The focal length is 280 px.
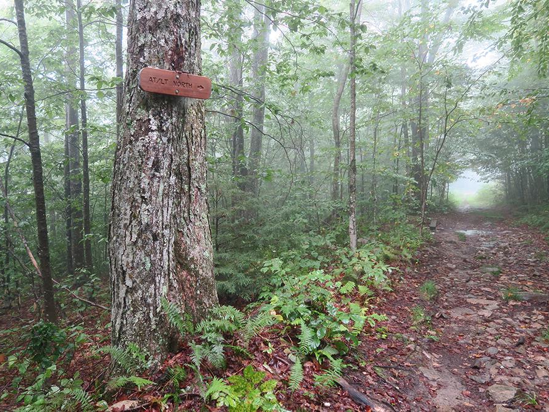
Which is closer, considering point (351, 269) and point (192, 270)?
point (192, 270)

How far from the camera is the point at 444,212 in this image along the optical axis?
53.1 ft

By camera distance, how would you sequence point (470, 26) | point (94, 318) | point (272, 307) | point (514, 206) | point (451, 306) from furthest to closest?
point (514, 206)
point (470, 26)
point (94, 318)
point (451, 306)
point (272, 307)

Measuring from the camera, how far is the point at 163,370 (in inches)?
95.5

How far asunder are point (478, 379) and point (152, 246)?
163 inches

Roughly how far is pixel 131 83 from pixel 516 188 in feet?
73.9

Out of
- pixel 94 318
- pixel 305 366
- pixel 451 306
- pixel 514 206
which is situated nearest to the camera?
pixel 305 366

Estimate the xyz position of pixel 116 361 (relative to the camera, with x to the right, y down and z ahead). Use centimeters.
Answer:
(-142, 139, 247)

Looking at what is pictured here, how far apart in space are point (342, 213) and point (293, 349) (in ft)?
22.3

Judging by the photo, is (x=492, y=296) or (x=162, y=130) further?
(x=492, y=296)

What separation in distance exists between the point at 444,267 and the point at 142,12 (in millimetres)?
8543

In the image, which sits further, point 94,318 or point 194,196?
point 94,318

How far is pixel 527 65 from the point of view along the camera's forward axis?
545 inches

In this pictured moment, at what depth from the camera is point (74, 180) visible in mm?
9530

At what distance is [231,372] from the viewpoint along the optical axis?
2.54m

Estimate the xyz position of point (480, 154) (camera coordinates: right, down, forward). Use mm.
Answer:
(11807, -2949, 15892)

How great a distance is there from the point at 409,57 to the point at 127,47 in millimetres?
9374

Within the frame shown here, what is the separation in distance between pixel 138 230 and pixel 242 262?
3.40 meters

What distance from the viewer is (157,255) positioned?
8.26 ft

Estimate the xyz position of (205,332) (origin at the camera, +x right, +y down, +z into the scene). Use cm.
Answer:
(-66, 122, 267)

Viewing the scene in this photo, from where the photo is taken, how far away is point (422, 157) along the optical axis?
10065 millimetres

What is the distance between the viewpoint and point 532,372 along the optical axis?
3.49 meters

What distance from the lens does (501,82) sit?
54.3 feet
